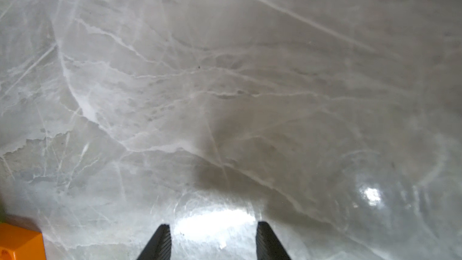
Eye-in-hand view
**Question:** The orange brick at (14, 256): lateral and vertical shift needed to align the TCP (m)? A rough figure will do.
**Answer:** left: 0.14, down: 0.06

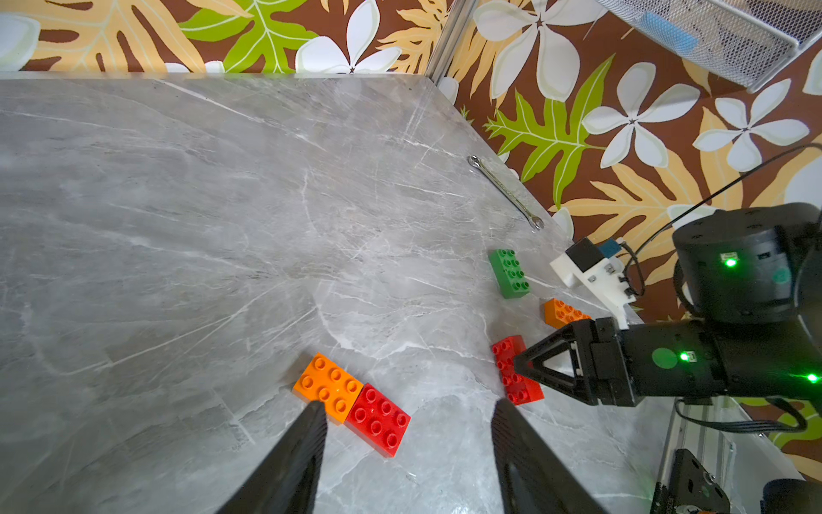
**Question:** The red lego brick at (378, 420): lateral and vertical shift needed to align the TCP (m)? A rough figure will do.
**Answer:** left: 0.03, down: 0.13

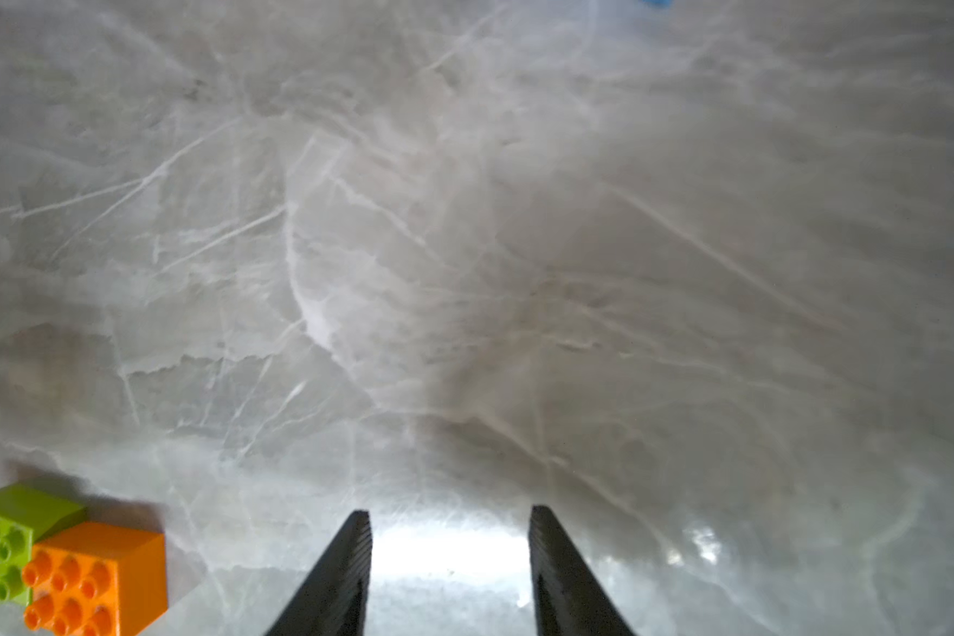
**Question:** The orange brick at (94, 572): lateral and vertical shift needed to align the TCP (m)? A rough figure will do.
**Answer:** left: 0.13, down: 0.05

